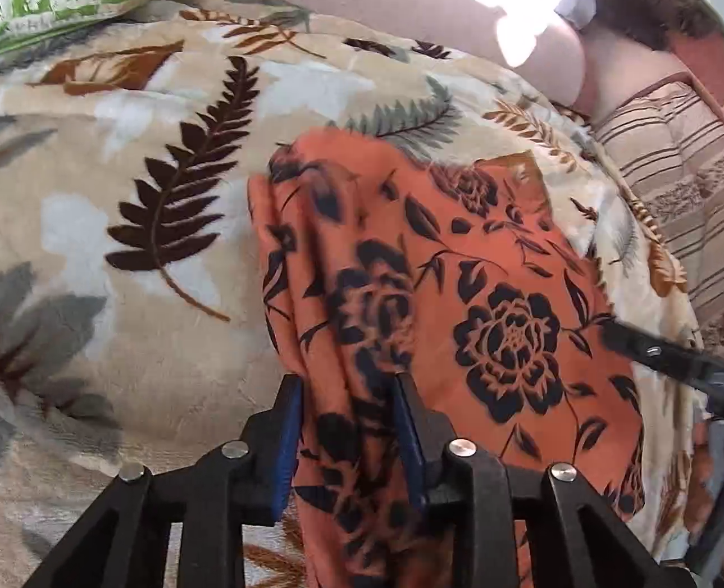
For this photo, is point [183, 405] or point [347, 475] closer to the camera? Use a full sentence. Weighing point [183, 405] against point [347, 475] for camera distance, the nearer is point [347, 475].
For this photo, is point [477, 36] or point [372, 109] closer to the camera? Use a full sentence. Weighing point [477, 36] against point [372, 109] for camera distance, the nearer is point [372, 109].
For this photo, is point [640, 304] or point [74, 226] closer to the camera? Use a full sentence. Weighing point [640, 304] against point [74, 226] for camera distance, the nearer is point [74, 226].
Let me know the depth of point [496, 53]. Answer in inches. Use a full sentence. The distance from the camera to point [496, 53] comes out to 15.9 in.
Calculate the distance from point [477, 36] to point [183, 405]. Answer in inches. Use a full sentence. The real-world distance between point [477, 36] and point [183, 405] is approximately 21.8 in.
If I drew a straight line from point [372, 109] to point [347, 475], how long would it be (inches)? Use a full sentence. A string stretched from point [372, 109] to point [347, 475] would measure 11.0 in.
